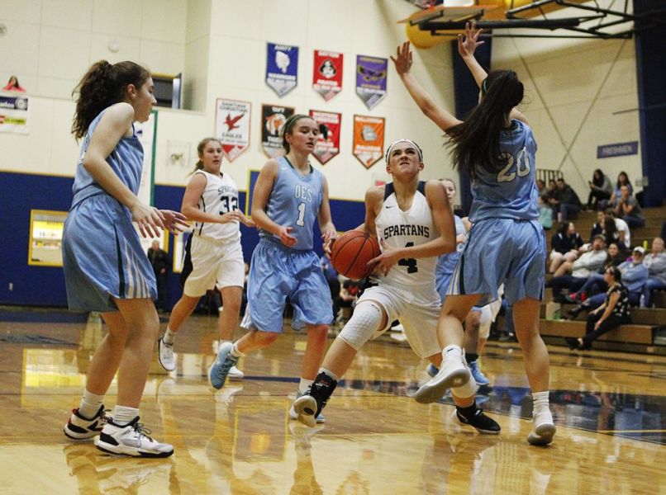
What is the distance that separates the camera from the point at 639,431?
5160 millimetres

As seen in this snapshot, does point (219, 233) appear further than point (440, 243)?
Yes

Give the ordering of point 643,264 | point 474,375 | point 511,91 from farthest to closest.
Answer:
1. point 643,264
2. point 474,375
3. point 511,91

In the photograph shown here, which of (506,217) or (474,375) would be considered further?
(474,375)

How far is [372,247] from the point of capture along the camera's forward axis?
500 centimetres

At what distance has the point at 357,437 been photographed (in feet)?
14.7

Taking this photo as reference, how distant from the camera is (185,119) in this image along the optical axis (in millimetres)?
20438

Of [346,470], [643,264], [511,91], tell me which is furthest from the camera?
[643,264]

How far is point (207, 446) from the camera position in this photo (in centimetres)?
400

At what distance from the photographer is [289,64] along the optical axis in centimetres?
2141

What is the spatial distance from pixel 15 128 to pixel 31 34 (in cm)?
234

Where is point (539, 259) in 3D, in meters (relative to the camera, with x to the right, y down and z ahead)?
(1.04, 0.06, 4.57)

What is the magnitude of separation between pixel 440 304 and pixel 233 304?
8.60 feet

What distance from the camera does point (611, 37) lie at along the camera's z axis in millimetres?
19047

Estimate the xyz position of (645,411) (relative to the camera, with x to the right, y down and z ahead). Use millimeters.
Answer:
(2119, 1111, 6184)

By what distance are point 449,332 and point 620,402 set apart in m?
2.69

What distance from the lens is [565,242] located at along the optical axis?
17.4 m

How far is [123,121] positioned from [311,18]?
18516 millimetres

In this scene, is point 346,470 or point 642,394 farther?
point 642,394

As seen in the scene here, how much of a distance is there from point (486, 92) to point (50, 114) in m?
16.5

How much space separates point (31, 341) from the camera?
9.55 meters

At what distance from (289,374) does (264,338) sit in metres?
2.11

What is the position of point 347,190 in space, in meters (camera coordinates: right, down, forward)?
(0.35, -1.40, 22.31)
